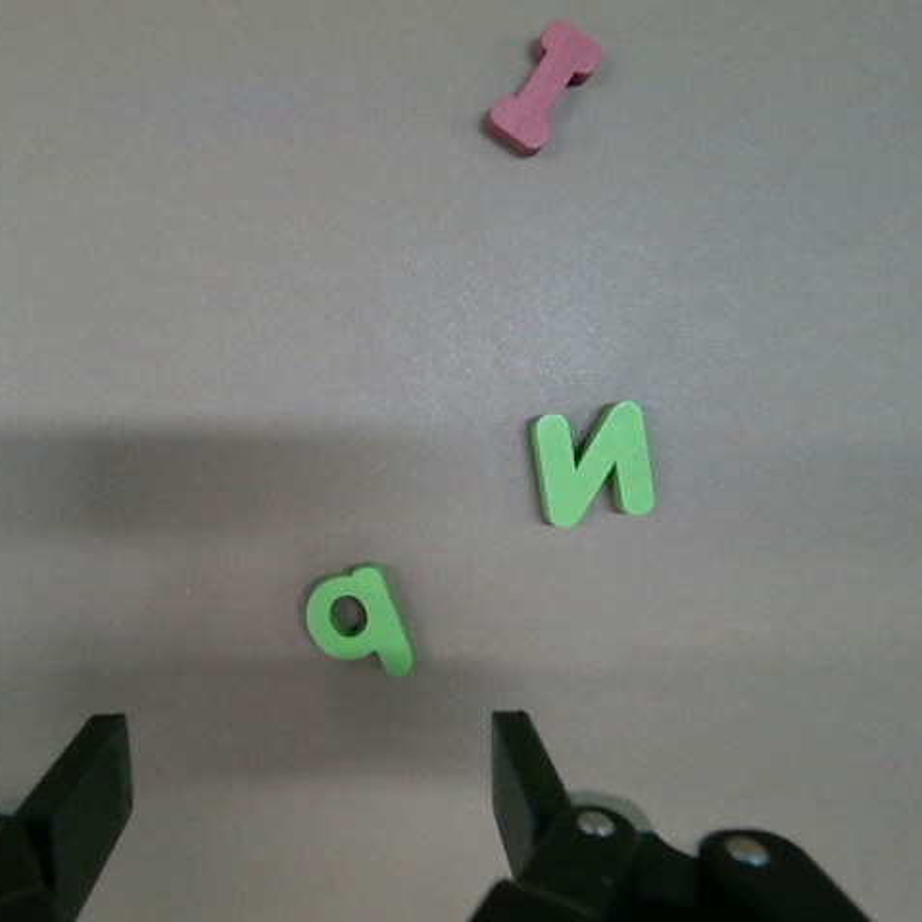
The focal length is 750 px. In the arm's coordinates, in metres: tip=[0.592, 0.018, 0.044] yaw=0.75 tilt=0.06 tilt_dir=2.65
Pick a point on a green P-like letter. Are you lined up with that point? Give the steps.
Green P-like letter: at (379, 634)
Going straight down, the gripper lands at: (323, 663)
Error right in the picture: about 0.016 m
Error up in the picture: about 0.010 m
Picture right, in the arm's axes = (cos(yaw), sin(yaw)) = (cos(0.75), sin(0.75)) = (0.732, 0.682)
Picture up, in the arm's axes = (-sin(yaw), cos(yaw)) = (-0.682, 0.732)
Move = error right * picture right + error up * picture up = 0.016 * (0.732, 0.682) + 0.010 * (-0.682, 0.732) = (0.005, 0.018) m
Target = tip + move = (0.592, 0.018) + (0.005, 0.018) = (0.597, 0.036) m
Distance to move = sqrt(0.005^2 + 0.018^2) = 0.019 m
Lined up (within 0.02 m)? 0.019 < 0.02, so yes
